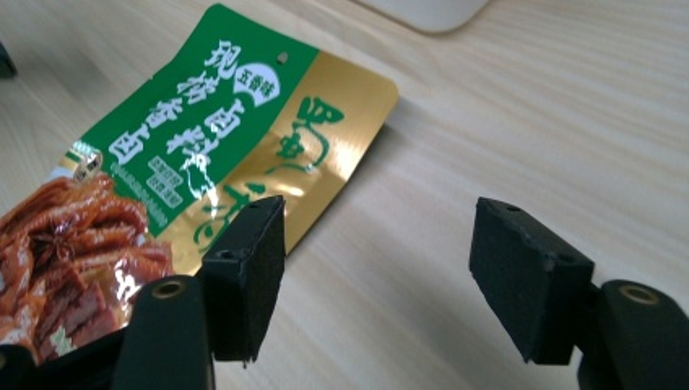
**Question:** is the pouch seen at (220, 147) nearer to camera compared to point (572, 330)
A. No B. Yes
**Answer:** A.

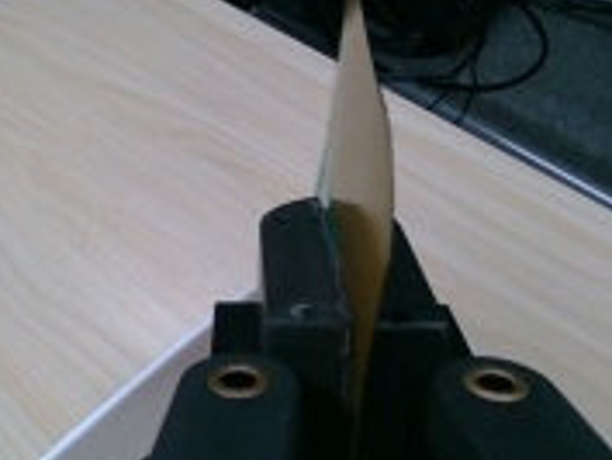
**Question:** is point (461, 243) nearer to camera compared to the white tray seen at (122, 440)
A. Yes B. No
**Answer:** B.

